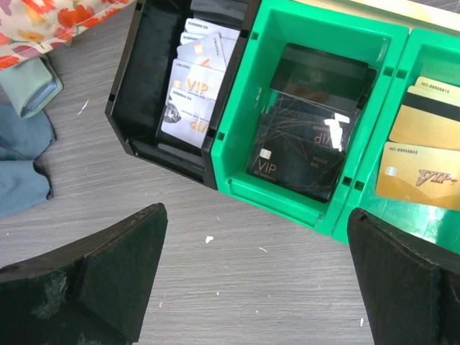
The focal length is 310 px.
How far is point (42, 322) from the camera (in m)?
0.07
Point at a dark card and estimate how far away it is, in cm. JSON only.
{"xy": [291, 162], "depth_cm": 31.6}
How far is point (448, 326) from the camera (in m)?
0.07
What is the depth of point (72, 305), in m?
0.08
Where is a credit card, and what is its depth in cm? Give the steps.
Position in the image: (429, 176)
Endpoints: (425, 204), (435, 148)
Size in pixels = √((435 - 425)² + (204 - 148)²) = 57 px
Real size ≈ 5.3 cm
Distance from the camera = focal length × real size / size in pixels = 310 × 5.3 / 57 = 28.8 cm
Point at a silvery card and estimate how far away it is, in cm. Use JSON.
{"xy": [194, 78], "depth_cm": 34.5}
